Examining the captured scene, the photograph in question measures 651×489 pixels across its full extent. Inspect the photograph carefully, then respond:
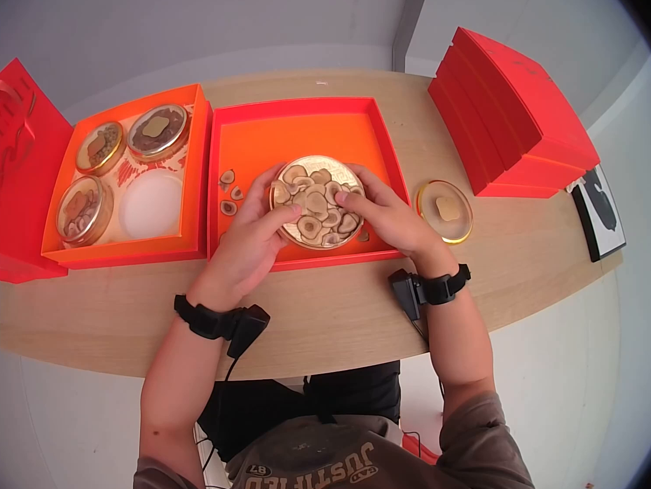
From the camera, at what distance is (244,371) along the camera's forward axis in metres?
0.33

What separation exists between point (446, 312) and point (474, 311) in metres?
0.04

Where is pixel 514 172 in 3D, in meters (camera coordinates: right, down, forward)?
(0.315, -0.117, 0.349)

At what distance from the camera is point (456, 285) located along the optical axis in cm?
30.9

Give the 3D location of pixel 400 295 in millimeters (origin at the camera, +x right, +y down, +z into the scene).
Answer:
(100, 65, 338)

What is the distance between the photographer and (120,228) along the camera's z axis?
1.046 ft

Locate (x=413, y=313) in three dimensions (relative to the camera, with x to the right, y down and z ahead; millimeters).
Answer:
(122, 92, 345)

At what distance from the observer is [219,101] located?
47.1cm

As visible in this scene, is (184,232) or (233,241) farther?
(184,232)

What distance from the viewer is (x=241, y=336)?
29.3 cm

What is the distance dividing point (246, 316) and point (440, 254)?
0.24 metres

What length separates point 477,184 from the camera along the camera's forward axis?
447 millimetres

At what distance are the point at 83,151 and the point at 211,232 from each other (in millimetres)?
324

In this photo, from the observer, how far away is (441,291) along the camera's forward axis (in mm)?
311

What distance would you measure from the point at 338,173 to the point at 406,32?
988mm

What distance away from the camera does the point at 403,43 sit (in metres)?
0.88

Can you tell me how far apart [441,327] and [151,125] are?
1.742ft

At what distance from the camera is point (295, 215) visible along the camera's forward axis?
29.2 centimetres

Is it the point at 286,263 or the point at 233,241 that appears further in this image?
the point at 286,263

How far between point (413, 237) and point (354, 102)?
0.939 ft
